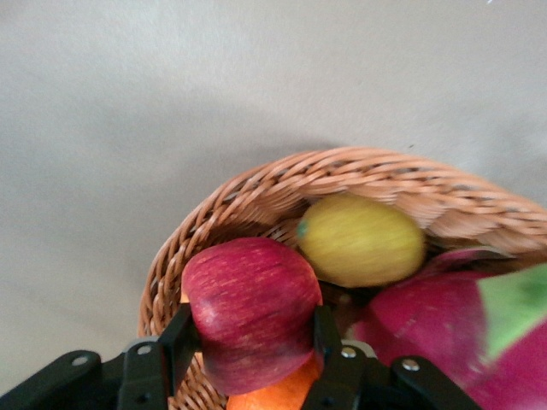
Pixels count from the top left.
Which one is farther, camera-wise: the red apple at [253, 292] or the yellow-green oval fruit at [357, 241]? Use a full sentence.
In this photo, of the red apple at [253, 292] and the yellow-green oval fruit at [357, 241], the more distant one is the yellow-green oval fruit.
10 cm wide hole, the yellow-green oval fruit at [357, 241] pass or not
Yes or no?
yes
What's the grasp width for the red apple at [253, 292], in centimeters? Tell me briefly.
Width-wise, the red apple at [253, 292] comes in at 5.6 cm.
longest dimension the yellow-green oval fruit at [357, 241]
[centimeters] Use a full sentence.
The length of the yellow-green oval fruit at [357, 241] is about 6.9 cm.
